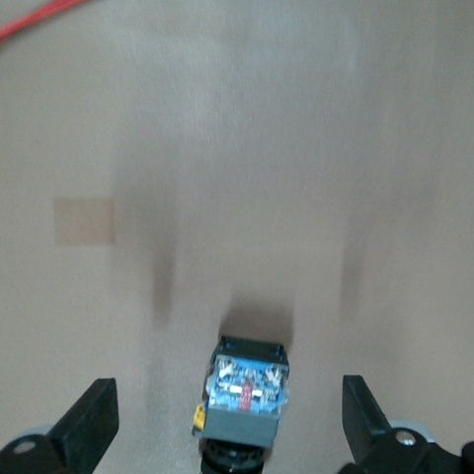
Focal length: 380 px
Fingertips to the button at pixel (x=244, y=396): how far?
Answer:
Around 9 millimetres to the button at pixel (x=244, y=396).
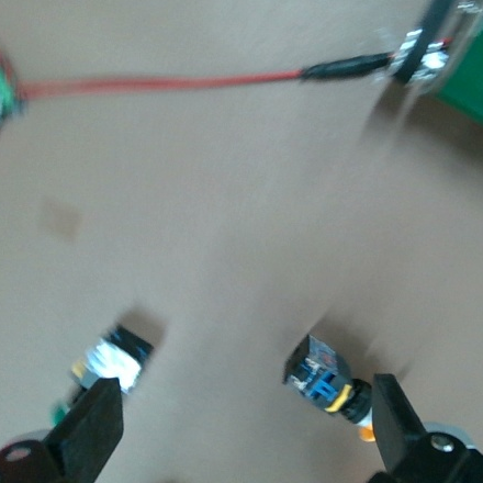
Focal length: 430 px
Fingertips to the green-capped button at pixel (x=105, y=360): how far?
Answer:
Around 172 millimetres to the green-capped button at pixel (x=105, y=360).
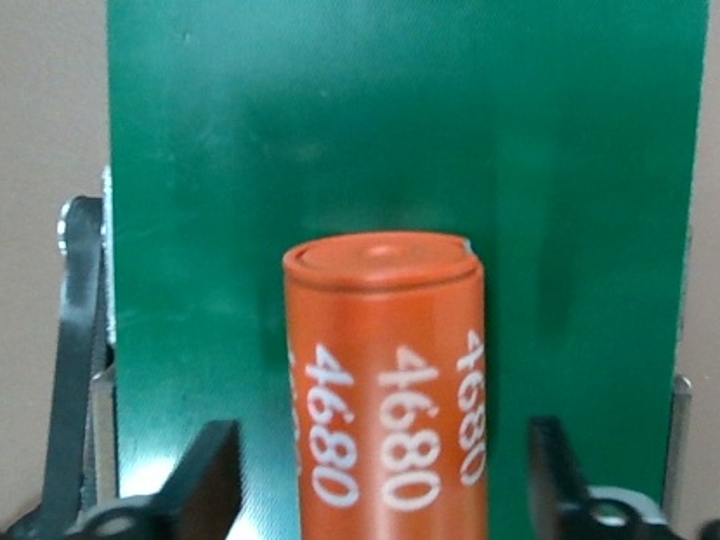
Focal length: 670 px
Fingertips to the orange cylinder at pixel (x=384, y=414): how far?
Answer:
Around 32 millimetres to the orange cylinder at pixel (x=384, y=414).
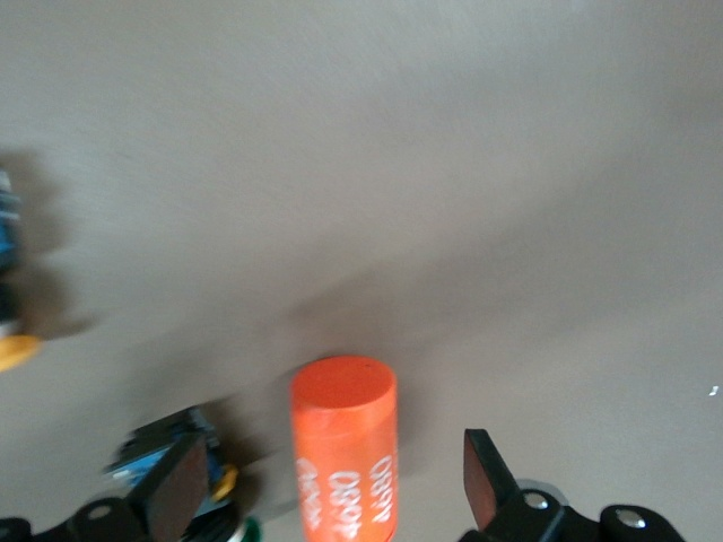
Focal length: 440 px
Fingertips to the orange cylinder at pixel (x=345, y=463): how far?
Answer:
Around 26 millimetres to the orange cylinder at pixel (x=345, y=463).
